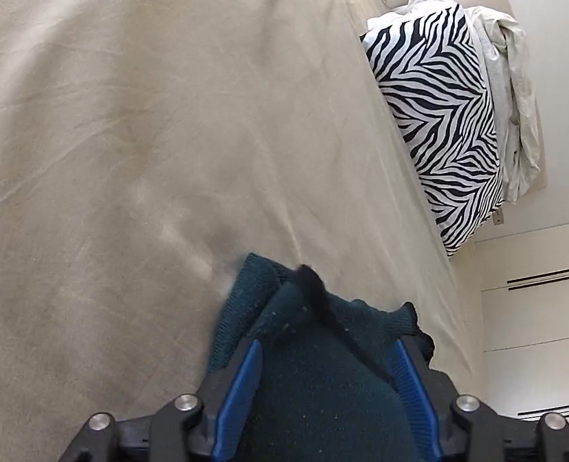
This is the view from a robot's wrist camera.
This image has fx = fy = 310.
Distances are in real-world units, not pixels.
Next, the distance between pixel (x=525, y=237) and pixel (x=551, y=146).
As the crow flies, pixel (x=525, y=237) to pixel (x=551, y=146) is 0.858 meters.
how far away is pixel (x=213, y=147) from pixel (x=546, y=285)
The 3D distance between pixel (x=546, y=285) and pixel (x=213, y=147) comes to 2.501 meters.
Hey, which is nearer the camera, pixel (x=525, y=237) or pixel (x=243, y=121)?
Of pixel (x=525, y=237) and pixel (x=243, y=121), the lower depth value goes to pixel (x=243, y=121).
Tell me the distance from the camera to pixel (x=551, y=146).
Measured from the camera, pixel (x=551, y=146) is 1.474 meters away.
what is distance of pixel (x=332, y=360) to the camera
The estimated depth of pixel (x=332, y=360) from the camera is 0.173 meters.
Farther one, pixel (x=213, y=147) or pixel (x=546, y=285)?
Of pixel (x=213, y=147) and pixel (x=546, y=285), the more distant from the viewpoint is pixel (x=546, y=285).
What's the depth to pixel (x=172, y=99)?
The photo places pixel (x=172, y=99) at a depth of 0.127 meters.
